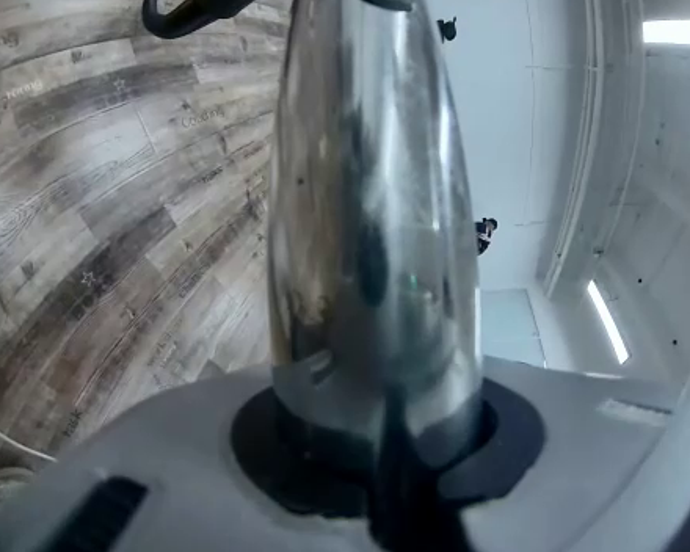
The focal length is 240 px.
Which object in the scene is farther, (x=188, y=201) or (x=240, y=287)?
(x=240, y=287)

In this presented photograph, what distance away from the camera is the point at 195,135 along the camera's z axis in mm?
651

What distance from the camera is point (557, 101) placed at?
1.810 m

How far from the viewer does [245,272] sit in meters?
0.940

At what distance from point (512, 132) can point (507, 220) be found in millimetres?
1466

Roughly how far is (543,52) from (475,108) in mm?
1201

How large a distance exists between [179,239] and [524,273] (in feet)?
17.083

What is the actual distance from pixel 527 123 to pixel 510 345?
11.148 feet

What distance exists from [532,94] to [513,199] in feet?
5.271

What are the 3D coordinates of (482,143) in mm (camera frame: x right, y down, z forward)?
(1878, -1777, 2582)

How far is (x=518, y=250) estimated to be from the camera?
3626 mm

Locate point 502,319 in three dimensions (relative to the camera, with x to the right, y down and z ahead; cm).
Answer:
(270.2, 85.1, 365.3)

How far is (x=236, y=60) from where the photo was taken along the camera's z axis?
0.703m

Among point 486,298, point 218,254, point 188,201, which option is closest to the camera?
point 188,201

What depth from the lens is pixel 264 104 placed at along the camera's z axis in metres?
0.908

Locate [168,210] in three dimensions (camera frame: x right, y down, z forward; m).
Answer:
(-0.537, -0.173, 0.621)

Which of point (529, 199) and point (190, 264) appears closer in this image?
point (190, 264)

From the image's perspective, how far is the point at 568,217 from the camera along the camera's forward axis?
251.0cm

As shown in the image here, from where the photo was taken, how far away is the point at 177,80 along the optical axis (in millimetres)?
530

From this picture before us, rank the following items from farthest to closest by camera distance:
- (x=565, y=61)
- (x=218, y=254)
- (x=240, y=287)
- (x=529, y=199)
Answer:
(x=529, y=199) → (x=565, y=61) → (x=240, y=287) → (x=218, y=254)

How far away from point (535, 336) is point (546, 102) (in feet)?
11.790

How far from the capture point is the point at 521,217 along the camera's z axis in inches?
124.98
